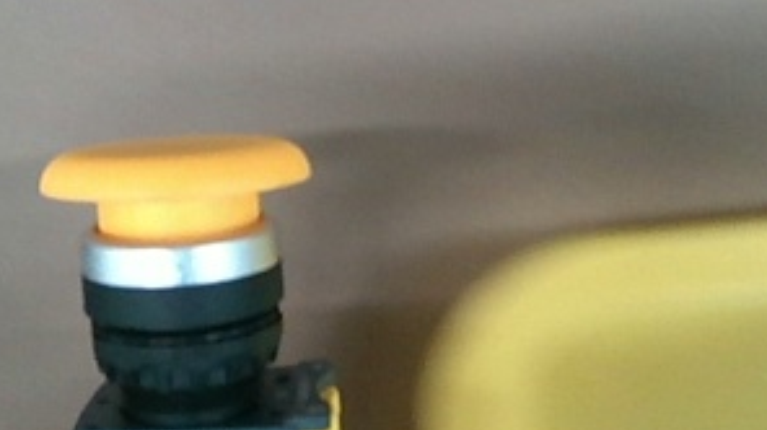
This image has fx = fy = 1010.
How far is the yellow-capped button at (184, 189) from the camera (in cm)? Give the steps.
Actual size: about 3.6 cm
Edges: (64, 201), (304, 179)
Apparent size = sqrt((304 - 64)^2 + (201 - 179)^2) = 241 px
Depth = focal length * actual size / apparent size = 1010 * 3.6 / 241 = 15.1 cm
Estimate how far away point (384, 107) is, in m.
0.215
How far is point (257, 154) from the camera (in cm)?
14.7
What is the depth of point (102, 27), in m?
0.215
